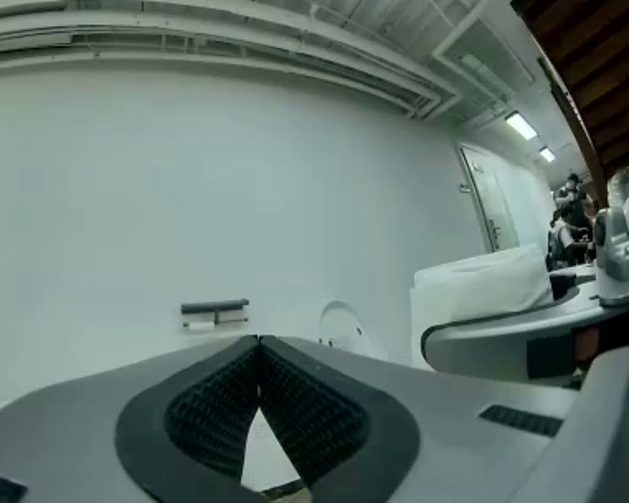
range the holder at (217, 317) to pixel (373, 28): 97.1 inches.
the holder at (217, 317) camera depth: 43.7 inches.
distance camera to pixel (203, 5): 34.7 inches.
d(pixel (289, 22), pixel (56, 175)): 64.0 inches.
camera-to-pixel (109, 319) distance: 33.4 inches.
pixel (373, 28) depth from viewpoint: 65.1 inches.
